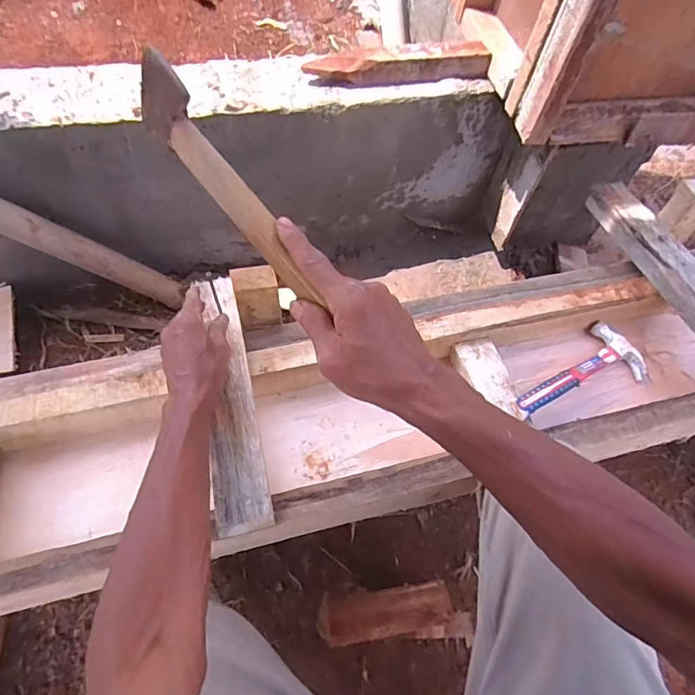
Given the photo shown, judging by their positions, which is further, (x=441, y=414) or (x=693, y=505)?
(x=693, y=505)

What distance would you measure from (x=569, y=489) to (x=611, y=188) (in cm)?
68.3

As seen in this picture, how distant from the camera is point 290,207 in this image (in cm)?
95.9

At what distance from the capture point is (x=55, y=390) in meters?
0.606

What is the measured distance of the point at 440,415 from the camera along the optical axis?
1.083 ft

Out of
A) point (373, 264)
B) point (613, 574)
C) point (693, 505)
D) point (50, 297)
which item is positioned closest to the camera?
point (613, 574)

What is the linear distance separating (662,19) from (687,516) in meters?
0.800

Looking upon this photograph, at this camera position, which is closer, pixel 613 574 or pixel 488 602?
pixel 613 574

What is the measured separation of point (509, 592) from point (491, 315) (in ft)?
1.196

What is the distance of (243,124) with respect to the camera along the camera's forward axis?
0.794m

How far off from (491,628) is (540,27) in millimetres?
772

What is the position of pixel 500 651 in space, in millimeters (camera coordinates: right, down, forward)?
(143, 286, 458)

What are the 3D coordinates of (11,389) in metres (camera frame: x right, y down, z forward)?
(-0.433, 0.054, 0.627)

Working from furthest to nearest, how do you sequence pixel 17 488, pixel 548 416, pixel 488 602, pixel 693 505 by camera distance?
pixel 693 505 > pixel 548 416 > pixel 17 488 > pixel 488 602

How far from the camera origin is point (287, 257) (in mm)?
362

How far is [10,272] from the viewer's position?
903 mm

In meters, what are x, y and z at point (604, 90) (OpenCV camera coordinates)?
(0.410, -0.410, 0.777)

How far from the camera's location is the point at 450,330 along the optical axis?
678 mm

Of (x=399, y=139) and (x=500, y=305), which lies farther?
(x=399, y=139)

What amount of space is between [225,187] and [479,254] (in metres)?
0.843

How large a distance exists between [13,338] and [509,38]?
1.024m

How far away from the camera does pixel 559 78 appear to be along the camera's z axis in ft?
2.247

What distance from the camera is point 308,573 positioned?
780mm
